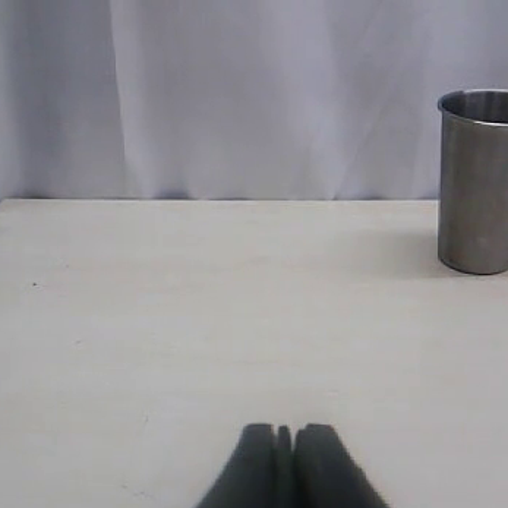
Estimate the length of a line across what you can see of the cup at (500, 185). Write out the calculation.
Physical span: about 13.9 cm
Endpoints: (500, 90), (500, 271)
Span in the image = 271 - 90 = 181 px
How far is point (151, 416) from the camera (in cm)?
41.9
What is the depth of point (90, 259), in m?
0.585
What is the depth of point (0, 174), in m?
0.667
